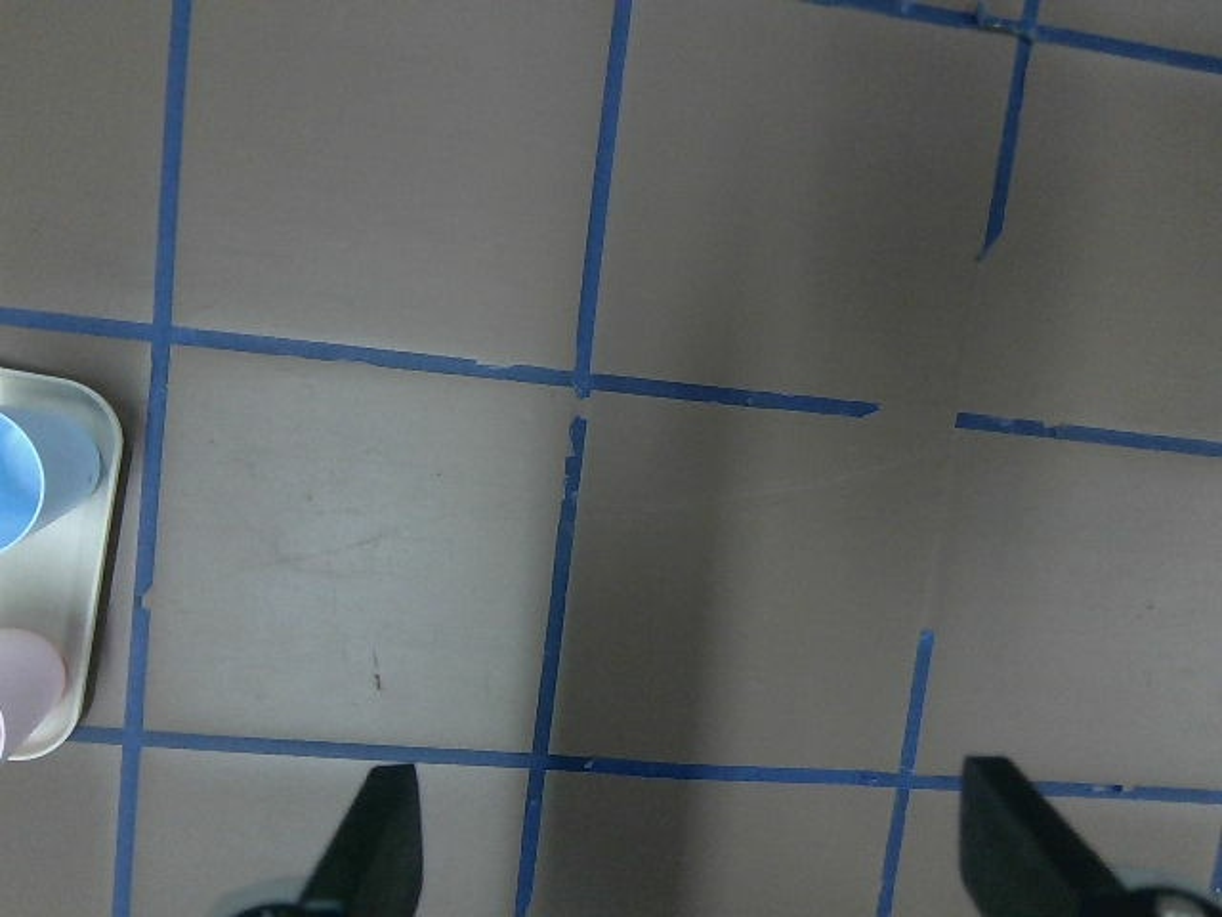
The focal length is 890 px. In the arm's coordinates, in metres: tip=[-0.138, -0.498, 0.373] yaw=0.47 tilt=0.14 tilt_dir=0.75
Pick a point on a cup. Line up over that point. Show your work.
Cup: pixel (48, 453)
Where the gripper would land: (560, 511)
Error right in the image: about -0.251 m
Error up in the image: about 0.047 m
Image right, in the arm's axes = (cos(yaw), sin(yaw)) = (cos(0.47), sin(0.47)) = (0.892, 0.453)
Image up, in the arm's axes = (-sin(yaw), cos(yaw)) = (-0.453, 0.892)
Move = error right * image right + error up * image up = -0.251 * (0.892, 0.453) + 0.047 * (-0.453, 0.892) = (-0.245, -0.072) m
Target = tip + move = (-0.138, -0.498) + (-0.245, -0.072) = (-0.383, -0.570) m
Length of the move = sqrt((-0.245)^2 + (-0.072)^2) = 0.255 m
Lined up to begin with (within 0.02 m)? 0.255 >= 0.02, so no
